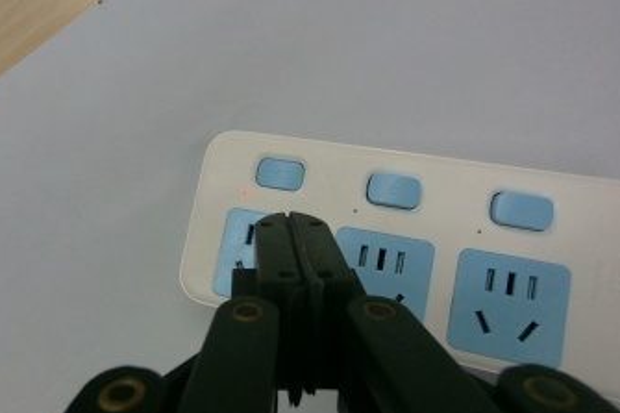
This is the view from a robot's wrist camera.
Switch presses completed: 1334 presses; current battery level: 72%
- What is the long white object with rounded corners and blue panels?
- It is a power strip with blue sockets and switches.
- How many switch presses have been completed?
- 1334 presses
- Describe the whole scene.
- A white power strip with blue sockets and blue switches lies on a plain grey surface. A black gripper reaches in from the bottom and covers part of the strip. A bit of light wood-coloured surface shows in the top left corner.
- Quick check: width of the switch at [278, 173]? I need it in mm.
- Probably around 12 mm.
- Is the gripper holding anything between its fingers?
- Nothing that can be seen.
